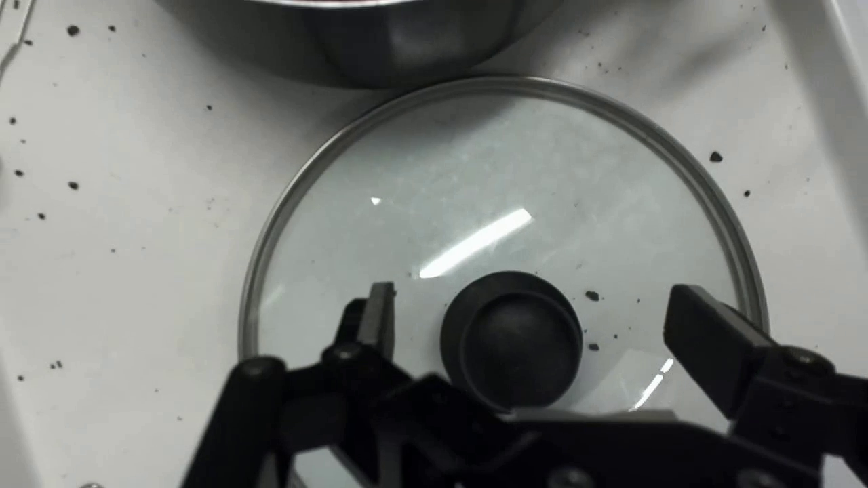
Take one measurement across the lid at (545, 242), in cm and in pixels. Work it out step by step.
True size ~ 24.4 cm
Edge pixels: (279, 201), (758, 276)
Size in pixels = sqrt((758 - 279)**2 + (276 - 201)**2) = 485 px
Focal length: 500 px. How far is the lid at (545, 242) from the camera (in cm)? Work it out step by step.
Depth = focal length * true size / size in pixels = 500 * 24.4 / 485 = 25.2 cm
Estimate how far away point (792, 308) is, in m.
0.252
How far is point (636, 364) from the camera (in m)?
0.252
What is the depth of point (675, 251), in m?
0.254
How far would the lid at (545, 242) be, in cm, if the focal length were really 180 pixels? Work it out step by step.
Depth = focal length * true size / size in pixels = 180 * 24.4 / 485 = 9.1 cm
